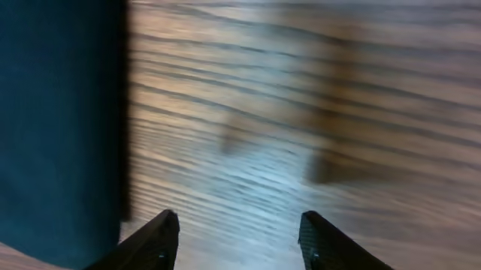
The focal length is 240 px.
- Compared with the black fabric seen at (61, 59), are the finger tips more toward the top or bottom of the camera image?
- bottom
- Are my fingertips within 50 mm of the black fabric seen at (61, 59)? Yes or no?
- no
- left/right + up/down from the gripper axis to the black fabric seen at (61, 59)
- 76 mm left, 57 mm up
